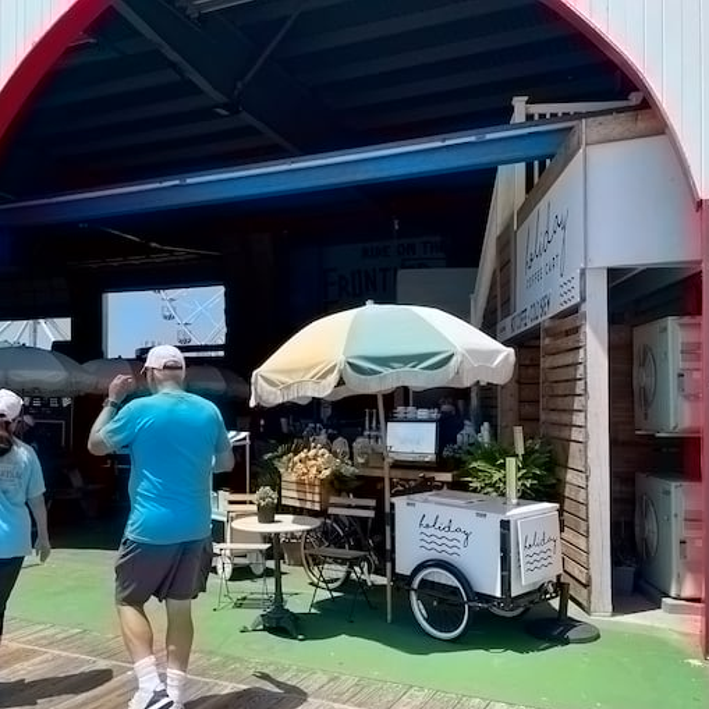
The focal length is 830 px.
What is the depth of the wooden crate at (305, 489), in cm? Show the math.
Edges: (280, 488), (329, 497)
Physical span ~ 36.5 cm
Span in pixels = sqrt((329 - 280)**2 + (497 - 488)**2) = 50 px
Distance from the camera = focal length * physical span / span in pixels = 830 * 36.5 / 50 = 605.9 cm
